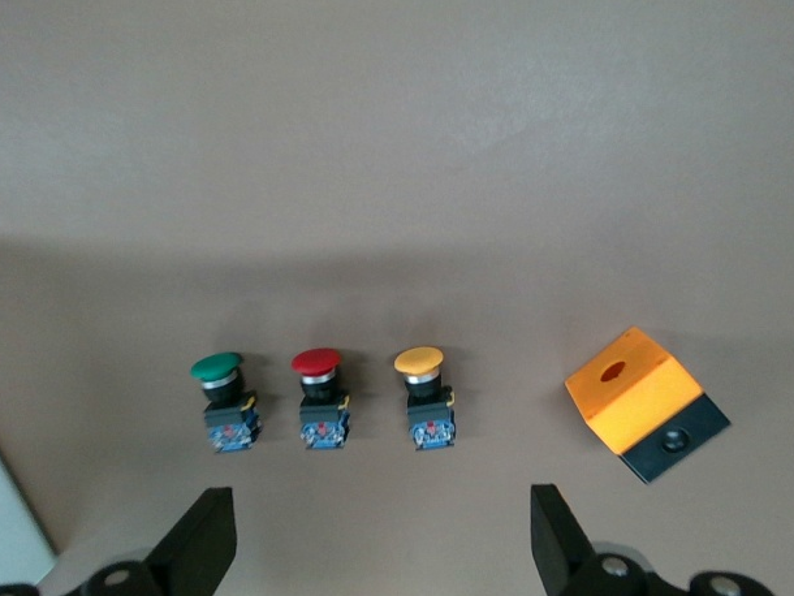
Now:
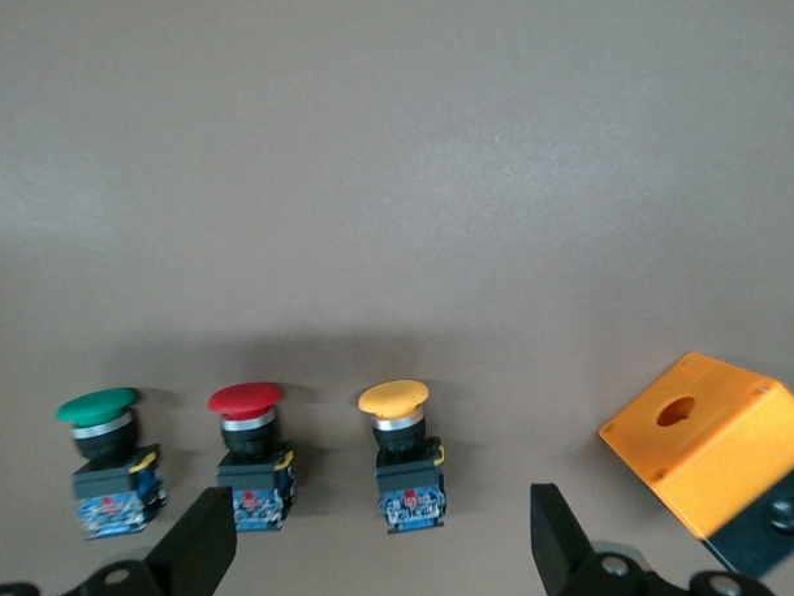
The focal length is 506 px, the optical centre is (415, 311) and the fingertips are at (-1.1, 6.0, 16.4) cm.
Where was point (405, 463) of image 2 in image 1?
[427, 404]
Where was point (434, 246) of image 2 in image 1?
[447, 251]
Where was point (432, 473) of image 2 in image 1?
[446, 410]
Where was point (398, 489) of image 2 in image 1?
[423, 421]
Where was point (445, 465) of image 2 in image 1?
[455, 405]
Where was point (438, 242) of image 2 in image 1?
[450, 248]
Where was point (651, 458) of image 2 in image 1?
[590, 404]
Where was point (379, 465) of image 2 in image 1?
[409, 405]
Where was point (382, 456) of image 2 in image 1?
[411, 399]
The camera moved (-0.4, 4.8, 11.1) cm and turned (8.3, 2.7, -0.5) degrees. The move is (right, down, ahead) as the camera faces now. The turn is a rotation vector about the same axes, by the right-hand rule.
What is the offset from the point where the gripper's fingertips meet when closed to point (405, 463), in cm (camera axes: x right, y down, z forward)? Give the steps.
In image 1: (427, 404)
Lens distortion: small
Corrected for the turn = (427, 404) rotated by (-8.3, -2.7, 0.5) degrees = (402, 482)
Disparity in y = 482 - 463 = 19 px
Pixels from centre = 482 - 311 = 171 px
Depth = (focal length * move down - pixels from centre * move ahead) / disparity = (506 * 4.8 - 171 * 11.1) / 19 = (2428.8 - 1898.1) / 19 = 530.7 / 19 = 27.9 cm
Right of the camera = (x - centre x) * depth / focal length = (405 - 415) * 27.9 / 506 = -0.6 cm
Down from the camera = (y - centre y) * depth / focal length = (463 - 311) * 27.9 / 506 = 8.4 cm
Offset = (right, down, depth) - fingertips = (-0.6, 8.4, 27.9) - (-1.1, 6.0, 16.4) = (0.5, 2.4, 11.5) cm
If I closed now, would that point be between the fingertips? no
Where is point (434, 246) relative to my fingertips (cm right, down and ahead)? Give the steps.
In image 1: (447, 251)
Lens distortion: small
Corrected for the turn = (447, 251) rotated by (-8.3, -2.7, 0.5) degrees = (423, 325)
Disparity in y = 325 - 246 = 79 px
Pixels from centre = 325 - 311 = 14 px
Depth = (focal length * move down - pixels from centre * move ahead) / disparity = (506 * 4.8 - 14 * 11.1) / 79 = (2428.8 - 155.4) / 79 = 2273.4 / 79 = 28.8 cm
Right of the camera = (x - centre x) * depth / focal length = (434 - 415) * 28.8 / 506 = 1.1 cm
Down from the camera = (y - centre y) * depth / focal length = (246 - 311) * 28.8 / 506 = -3.7 cm
Offset = (right, down, depth) - fingertips = (1.1, -3.7, 28.8) - (-1.1, 6.0, 16.4) = (2.2, -9.7, 12.4) cm
If I closed now, would that point be between the fingertips? no
